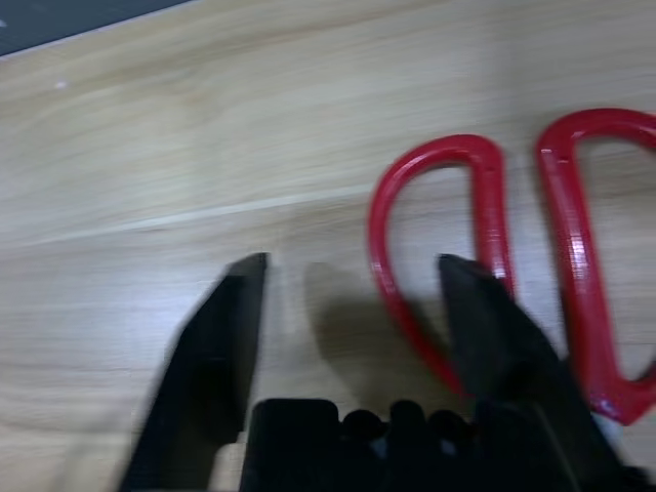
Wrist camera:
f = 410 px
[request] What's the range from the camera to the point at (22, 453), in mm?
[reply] about 147 mm
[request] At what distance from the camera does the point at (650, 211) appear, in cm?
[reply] about 10.8 cm
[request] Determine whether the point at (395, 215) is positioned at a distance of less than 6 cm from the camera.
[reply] no
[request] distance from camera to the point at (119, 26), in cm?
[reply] about 16.8 cm
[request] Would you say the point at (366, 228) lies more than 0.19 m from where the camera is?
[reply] no
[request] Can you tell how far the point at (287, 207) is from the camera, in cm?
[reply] about 13.2 cm
